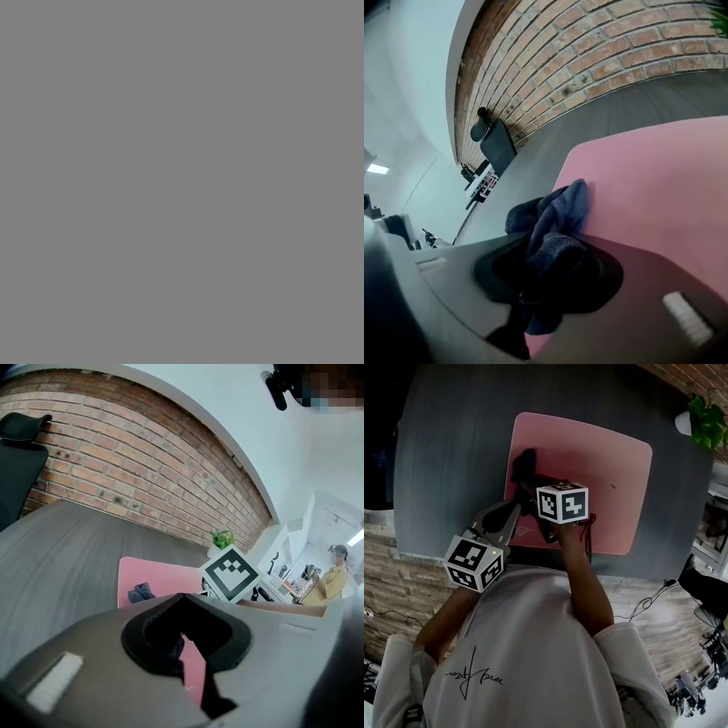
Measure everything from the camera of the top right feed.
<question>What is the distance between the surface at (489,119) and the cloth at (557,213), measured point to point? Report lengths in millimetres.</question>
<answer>941 mm</answer>
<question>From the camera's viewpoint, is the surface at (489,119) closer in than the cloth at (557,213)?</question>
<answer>no</answer>
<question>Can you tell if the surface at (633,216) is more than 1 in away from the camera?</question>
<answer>yes</answer>
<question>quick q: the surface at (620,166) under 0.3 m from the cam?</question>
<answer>yes</answer>
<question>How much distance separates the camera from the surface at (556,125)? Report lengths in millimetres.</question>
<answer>431 mm</answer>
